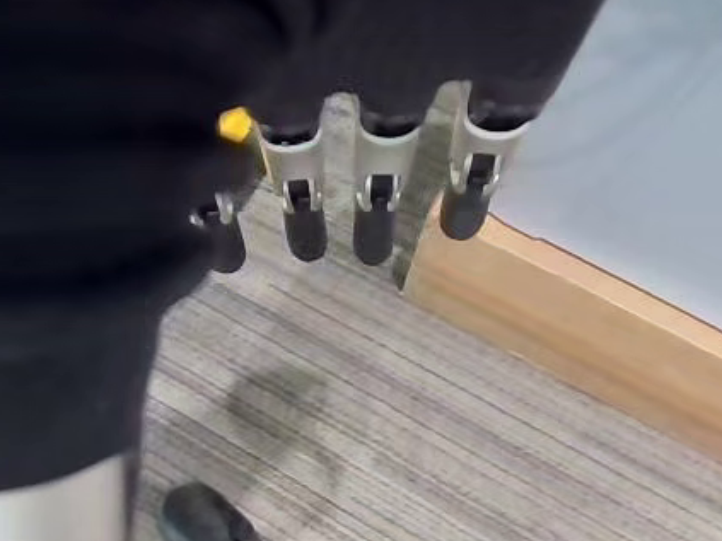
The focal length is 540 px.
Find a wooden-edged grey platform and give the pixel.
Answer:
[611, 366]

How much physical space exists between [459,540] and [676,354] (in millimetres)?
285

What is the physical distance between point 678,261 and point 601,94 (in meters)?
0.182

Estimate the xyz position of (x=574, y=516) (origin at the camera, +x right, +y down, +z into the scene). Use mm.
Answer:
(227, 263, 570)

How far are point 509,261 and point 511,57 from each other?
482 millimetres

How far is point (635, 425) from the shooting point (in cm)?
62.1

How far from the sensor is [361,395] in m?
0.603

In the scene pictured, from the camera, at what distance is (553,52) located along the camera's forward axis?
0.323 ft

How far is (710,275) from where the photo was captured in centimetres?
49.8

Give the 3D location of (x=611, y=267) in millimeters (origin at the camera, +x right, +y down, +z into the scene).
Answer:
(234, -1, 539)

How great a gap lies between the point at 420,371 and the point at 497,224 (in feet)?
0.605

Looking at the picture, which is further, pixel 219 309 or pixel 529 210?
pixel 219 309

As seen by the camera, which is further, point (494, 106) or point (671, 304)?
point (671, 304)

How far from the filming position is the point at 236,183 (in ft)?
0.265

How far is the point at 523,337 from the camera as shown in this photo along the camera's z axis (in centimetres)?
62.0

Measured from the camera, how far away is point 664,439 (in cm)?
61.6

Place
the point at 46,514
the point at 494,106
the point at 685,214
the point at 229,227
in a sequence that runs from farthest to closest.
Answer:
the point at 685,214 → the point at 229,227 → the point at 494,106 → the point at 46,514

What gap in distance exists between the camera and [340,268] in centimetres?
67.2
